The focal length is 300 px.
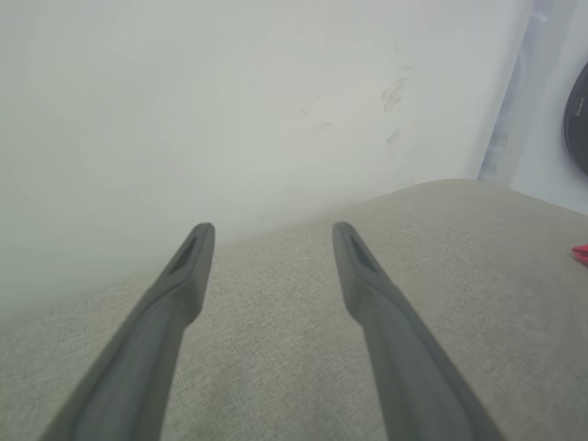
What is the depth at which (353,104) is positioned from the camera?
57.1 cm

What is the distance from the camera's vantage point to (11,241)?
1.121 feet

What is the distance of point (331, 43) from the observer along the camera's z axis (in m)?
0.49

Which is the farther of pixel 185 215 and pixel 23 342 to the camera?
pixel 185 215

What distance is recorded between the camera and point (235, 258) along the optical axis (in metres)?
0.30

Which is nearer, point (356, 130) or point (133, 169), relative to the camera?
point (133, 169)

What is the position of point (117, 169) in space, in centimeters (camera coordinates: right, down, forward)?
(-23.1, -6.7, 38.0)

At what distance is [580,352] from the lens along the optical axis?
0.666 ft

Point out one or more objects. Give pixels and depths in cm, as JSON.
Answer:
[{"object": "pale wall", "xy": [139, 123], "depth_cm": 37.3}]

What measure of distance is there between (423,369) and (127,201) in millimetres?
431

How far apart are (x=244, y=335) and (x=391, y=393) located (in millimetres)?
162

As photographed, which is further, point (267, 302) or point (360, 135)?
point (360, 135)

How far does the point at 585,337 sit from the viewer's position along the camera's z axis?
0.700ft

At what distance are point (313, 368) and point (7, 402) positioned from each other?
18.4 cm

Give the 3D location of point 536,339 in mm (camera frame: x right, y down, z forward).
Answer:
(170, 84, 212)

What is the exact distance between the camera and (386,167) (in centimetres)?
70.6

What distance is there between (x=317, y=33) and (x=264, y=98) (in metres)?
0.14

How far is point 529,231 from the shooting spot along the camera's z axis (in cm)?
34.4
